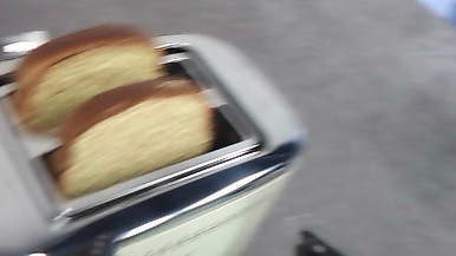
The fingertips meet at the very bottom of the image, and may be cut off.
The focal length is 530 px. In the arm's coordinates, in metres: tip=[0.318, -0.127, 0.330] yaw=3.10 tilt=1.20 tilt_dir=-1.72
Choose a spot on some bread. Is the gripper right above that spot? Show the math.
Bread: at (134, 135)
Spot straight below the gripper: below the picture
Error right in the picture ≈ -0.016 m
Error up in the picture ≈ 0.152 m
Picture right, in the arm's axes = (cos(yaw), sin(yaw)) = (cos(3.10), sin(3.10)) = (-0.999, 0.042)
Picture up, in the arm's axes = (-sin(yaw), cos(yaw)) = (-0.042, -0.999)
Move = error right × picture right + error up × picture up = -0.016 × (-0.999, 0.042) + 0.152 × (-0.042, -0.999) = (0.010, -0.153) m
Goal = tip + move = (0.318, -0.127) + (0.010, -0.153) = (0.328, -0.280) m
Distance to move = √(0.010² + (-0.153)²) = 0.153 m
Lined up (within 0.02 m)? 0.153 ≥ 0.02, so no
